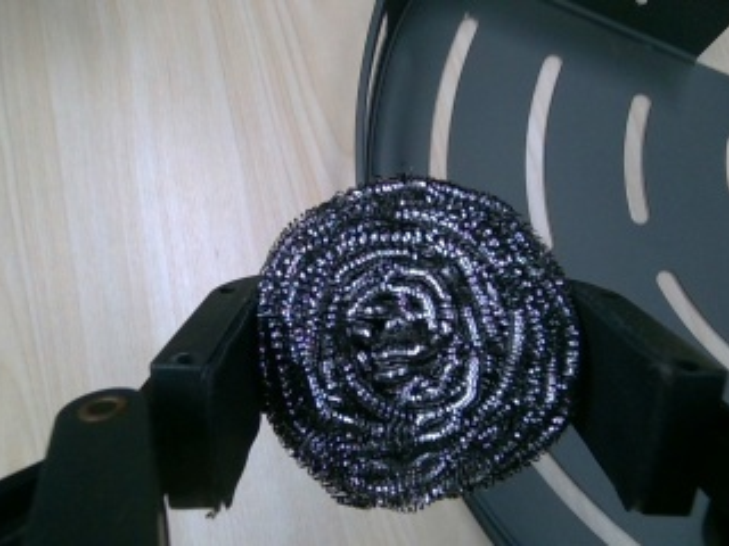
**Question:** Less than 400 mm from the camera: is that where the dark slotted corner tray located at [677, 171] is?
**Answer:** Yes

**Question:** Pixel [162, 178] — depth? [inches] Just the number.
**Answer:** 8.7

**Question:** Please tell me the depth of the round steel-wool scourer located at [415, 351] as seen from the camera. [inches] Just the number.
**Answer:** 2.7

